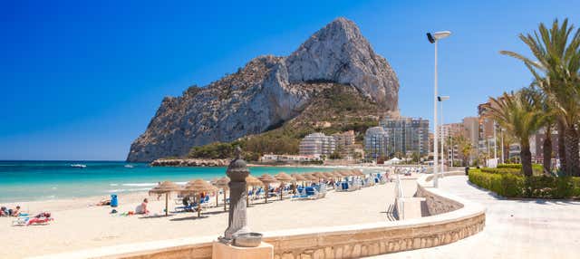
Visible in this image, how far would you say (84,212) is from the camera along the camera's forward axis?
63.6 ft

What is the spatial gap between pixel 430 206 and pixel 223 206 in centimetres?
1102

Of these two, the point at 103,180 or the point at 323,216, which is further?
the point at 103,180

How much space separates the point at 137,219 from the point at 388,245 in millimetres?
13406

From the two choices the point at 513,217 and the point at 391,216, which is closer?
the point at 513,217

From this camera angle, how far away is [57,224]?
50.6 feet

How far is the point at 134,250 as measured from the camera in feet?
12.8

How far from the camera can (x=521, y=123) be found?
18.7 metres

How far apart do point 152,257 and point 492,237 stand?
5.94m

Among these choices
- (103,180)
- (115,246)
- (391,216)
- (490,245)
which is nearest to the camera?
(115,246)

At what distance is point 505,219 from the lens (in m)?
9.48

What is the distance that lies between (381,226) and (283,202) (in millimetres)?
16263

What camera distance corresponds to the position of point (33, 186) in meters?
43.2

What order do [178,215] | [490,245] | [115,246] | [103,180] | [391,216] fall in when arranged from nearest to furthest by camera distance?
[115,246], [490,245], [391,216], [178,215], [103,180]

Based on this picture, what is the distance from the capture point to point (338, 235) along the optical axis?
5055 millimetres

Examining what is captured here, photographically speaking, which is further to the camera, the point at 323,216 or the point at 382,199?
the point at 382,199

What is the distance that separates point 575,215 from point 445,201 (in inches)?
137

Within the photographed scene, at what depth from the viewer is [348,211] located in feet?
54.0

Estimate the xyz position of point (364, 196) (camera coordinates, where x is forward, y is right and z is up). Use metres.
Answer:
(23.86, 4.45, -3.96)

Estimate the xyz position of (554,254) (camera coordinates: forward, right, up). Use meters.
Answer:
(5.93, 3.90, -1.86)

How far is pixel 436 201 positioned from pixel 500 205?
2.72 meters

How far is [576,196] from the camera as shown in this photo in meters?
14.3

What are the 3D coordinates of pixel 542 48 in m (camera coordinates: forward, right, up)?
(16.98, 10.69, 3.44)
